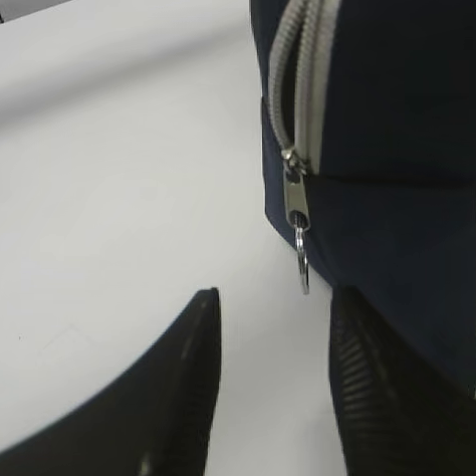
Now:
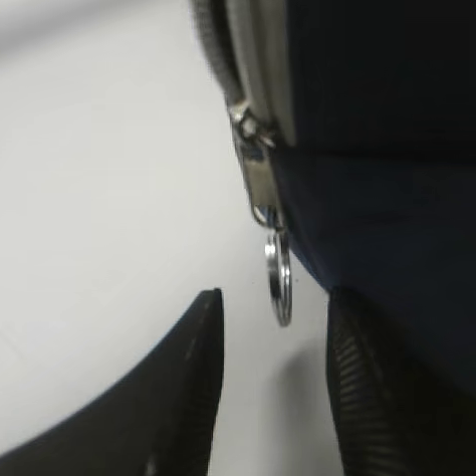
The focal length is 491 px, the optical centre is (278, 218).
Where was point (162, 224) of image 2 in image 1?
[196, 246]
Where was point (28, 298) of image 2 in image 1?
[92, 303]
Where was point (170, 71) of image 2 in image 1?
[193, 128]
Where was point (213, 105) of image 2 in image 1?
[231, 155]
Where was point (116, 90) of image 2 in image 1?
[149, 143]
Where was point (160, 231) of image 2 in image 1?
[195, 251]
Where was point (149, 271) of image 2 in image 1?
[188, 281]
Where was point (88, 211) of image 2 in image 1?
[135, 237]
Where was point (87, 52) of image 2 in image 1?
[121, 112]
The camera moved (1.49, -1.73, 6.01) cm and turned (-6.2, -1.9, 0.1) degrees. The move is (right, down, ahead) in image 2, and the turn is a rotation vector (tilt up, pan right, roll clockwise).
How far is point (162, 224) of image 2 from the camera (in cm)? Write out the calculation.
In image 1: (196, 246)
Lens distortion: small
Without the rotation = (196, 246) rotated by (6.2, 1.9, -0.1) degrees = (213, 193)
Parallax in x = 213 - 162 = 51 px
Pixels from centre = 213 - 278 = -65 px
Depth = (focal length · move right - pixels from centre · move ahead) / parallax = (491 · 1.49 - (-65) · 6.01) / 51 = (731.59 - (-390.65)) / 51 = 1122.24 / 51 = 22.0 cm
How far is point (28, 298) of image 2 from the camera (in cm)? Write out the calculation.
In image 1: (92, 303)
Lens distortion: small
Without the rotation = (92, 303) rotated by (6.2, 1.9, -0.1) degrees = (113, 249)
Parallax in x = 113 - 28 = 85 px
Pixels from centre = 113 - 278 = -165 px
Depth = (focal length · move right - pixels from centre · move ahead) / parallax = (491 · 1.49 - (-165) · 6.01) / 85 = (731.59 - (-991.65)) / 85 = 1723.24 / 85 = 20.3 cm
